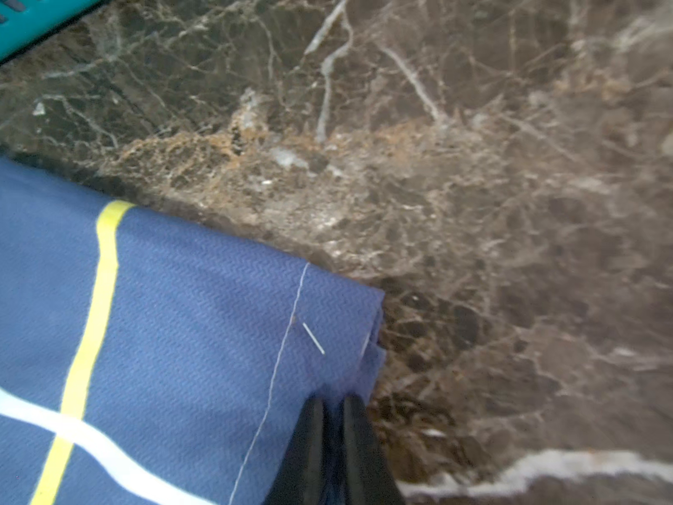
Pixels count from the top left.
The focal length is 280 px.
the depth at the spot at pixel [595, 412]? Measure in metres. 0.089
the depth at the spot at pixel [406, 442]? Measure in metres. 0.097
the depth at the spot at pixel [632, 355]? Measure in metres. 0.089
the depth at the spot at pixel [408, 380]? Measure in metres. 0.098
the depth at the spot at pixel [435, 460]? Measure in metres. 0.095
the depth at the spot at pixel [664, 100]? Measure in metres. 0.093
